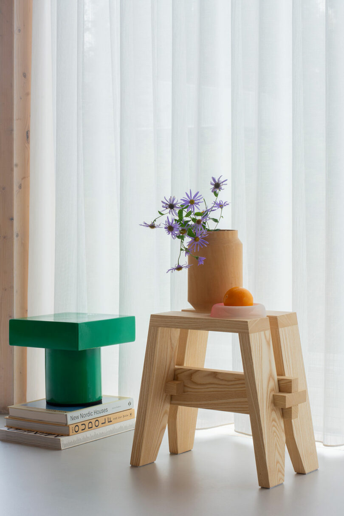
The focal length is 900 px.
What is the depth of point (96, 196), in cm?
283.8
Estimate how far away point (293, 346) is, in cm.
223.9
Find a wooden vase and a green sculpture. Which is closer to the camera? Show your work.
Wooden vase: pixel (215, 270), depth ≈ 223.9 cm
Green sculpture: pixel (72, 351), depth ≈ 249.1 cm
Comparison: 223.9 < 249.1
Answer: wooden vase
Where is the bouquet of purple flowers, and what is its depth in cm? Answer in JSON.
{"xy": [190, 221], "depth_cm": 225.5}
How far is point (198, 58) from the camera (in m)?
2.588
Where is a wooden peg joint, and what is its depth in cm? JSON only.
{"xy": [290, 398], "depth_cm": 213.2}
